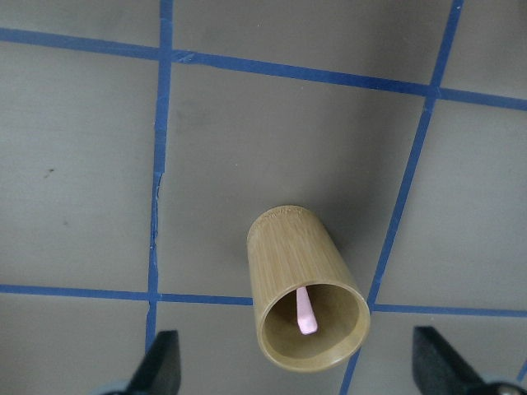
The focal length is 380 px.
Question: What lateral offset separates the bamboo cup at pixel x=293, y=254 from the gripper's fingertips? Roughly is fine.
Answer: right 9 mm

Question: How far is it, along the gripper's heading, from the fingertips to the bamboo cup? Roughly is fine.
Answer: ~130 mm

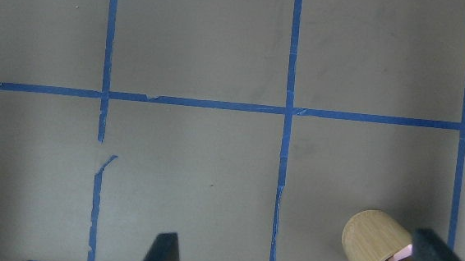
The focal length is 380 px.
Question: What lateral offset separates the bamboo cup at pixel x=373, y=236 from the gripper's fingertips? Roughly is fine.
Answer: right 112 mm

Question: How far is it, along the gripper's heading, from the fingertips to the bamboo cup at pixel x=373, y=236? Roughly is fine.
Answer: ~265 mm

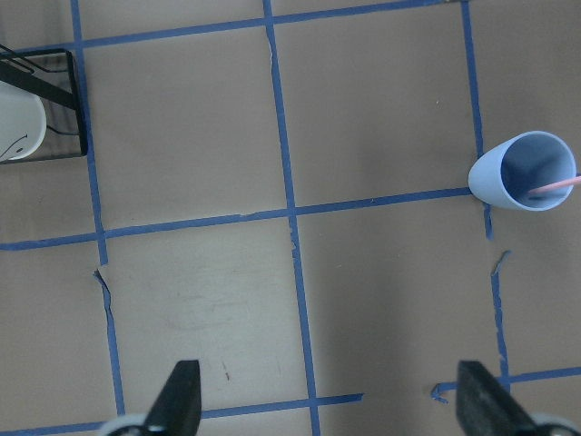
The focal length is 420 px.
Question: What lateral offset separates the cup at pixel x=536, y=159 from the gripper's fingertips? Roughly is fine.
Answer: right 254 mm

Question: How far is it, along the gripper's heading, from the fingertips to the cup at pixel x=536, y=159? Roughly is fine.
Answer: ~318 mm

